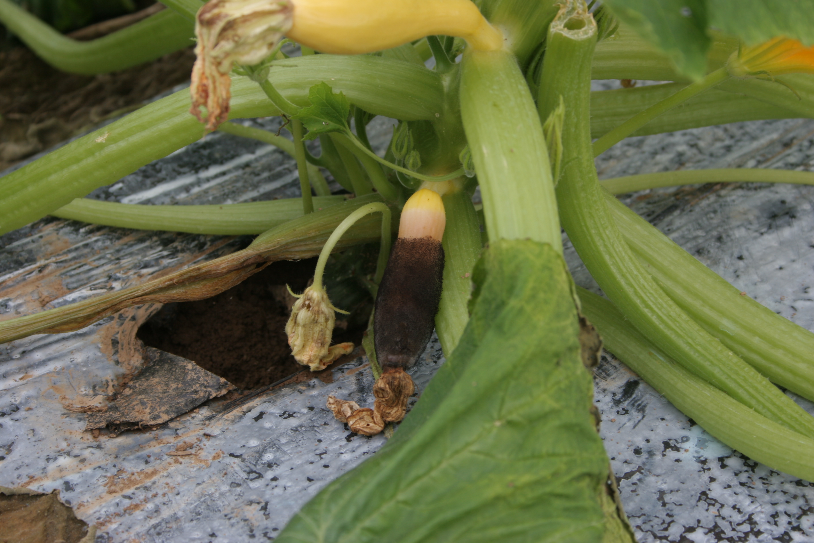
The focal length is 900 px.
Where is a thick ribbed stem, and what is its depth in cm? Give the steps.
Position in the image: (508, 149)
Edges: (482, 51), (532, 239)
Apparent size = sqrt((532 - 482)^2 + (239 - 51)^2) = 195 px
True size ≈ 8.3 cm
Depth = focal length * true size / apparent size = 900 * 8.3 / 195 = 38.3 cm
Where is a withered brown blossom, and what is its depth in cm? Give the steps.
Position in the image: (314, 330)
Edges: (308, 287), (319, 369)
Apparent size = sqrt((319 - 308)^2 + (369 - 287)^2) = 83 px
True size ≈ 4.3 cm
Depth = focal length * true size / apparent size = 900 * 4.3 / 83 = 46.6 cm
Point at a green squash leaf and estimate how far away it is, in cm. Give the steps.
Position in the image: (324, 111)
Edges: (304, 138), (340, 92)
Apparent size = sqrt((340 - 304)^2 + (138 - 92)^2) = 58 px
True size ≈ 2.7 cm
Depth = focal length * true size / apparent size = 900 * 2.7 / 58 = 41.9 cm
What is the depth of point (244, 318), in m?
0.55
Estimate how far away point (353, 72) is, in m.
0.45
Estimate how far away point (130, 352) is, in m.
0.51
